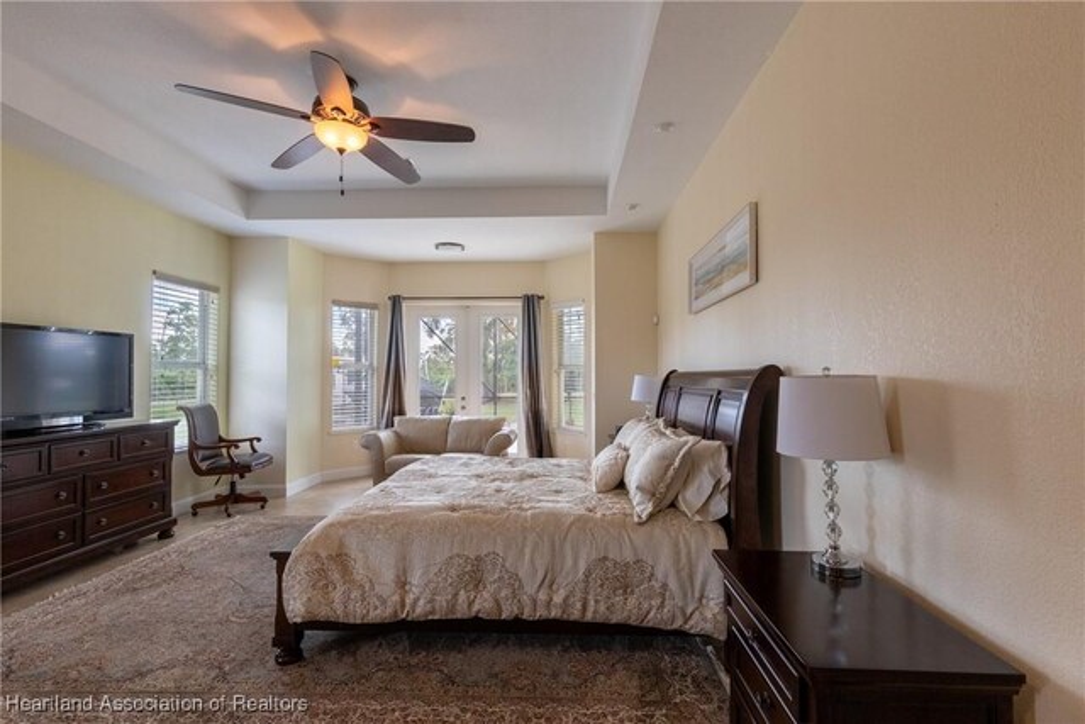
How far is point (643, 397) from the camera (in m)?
4.129
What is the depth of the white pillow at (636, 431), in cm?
322.7
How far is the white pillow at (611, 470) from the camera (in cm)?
278.1
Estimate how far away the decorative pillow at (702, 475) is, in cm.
224.0
